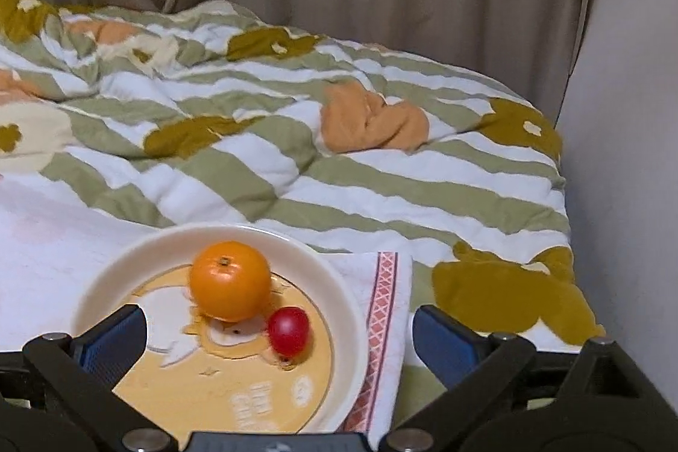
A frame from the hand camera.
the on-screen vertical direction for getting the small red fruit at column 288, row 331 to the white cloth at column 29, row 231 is up
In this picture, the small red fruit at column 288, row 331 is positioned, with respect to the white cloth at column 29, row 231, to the right.
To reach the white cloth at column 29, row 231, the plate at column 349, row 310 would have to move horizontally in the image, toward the left.
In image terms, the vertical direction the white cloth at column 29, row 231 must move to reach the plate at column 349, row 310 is down.
